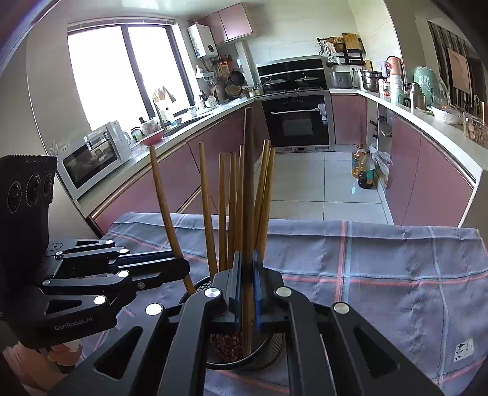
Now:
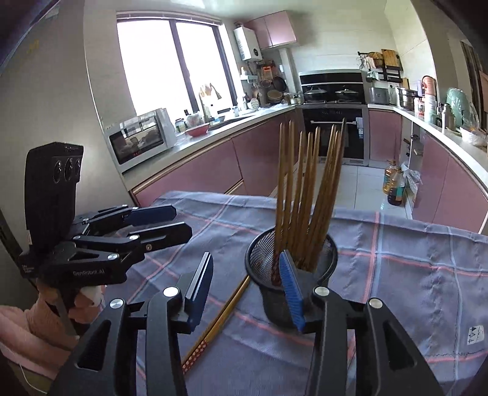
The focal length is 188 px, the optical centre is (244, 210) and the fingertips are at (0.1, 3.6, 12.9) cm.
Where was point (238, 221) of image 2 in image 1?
[187, 248]
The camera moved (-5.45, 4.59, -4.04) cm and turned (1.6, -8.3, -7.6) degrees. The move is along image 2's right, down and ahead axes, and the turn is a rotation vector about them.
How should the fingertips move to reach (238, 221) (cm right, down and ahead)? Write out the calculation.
Same point in image 1: (187, 248)
Lens distortion: too large to triangulate
Estimated depth ~ 39.0 cm
Right of the camera = (x - centre x) * depth / focal length = (238 - 244) * 39.0 / 188 = -1.2 cm
Down from the camera = (y - centre y) * depth / focal length = (221 - 210) * 39.0 / 188 = 2.3 cm
Offset = (right, down, depth) - fingertips = (-1.2, 2.3, 39.0) - (0.1, 3.6, 12.9) = (-1.3, -1.3, 26.1) cm
If I closed now, would that point be between the fingertips? no
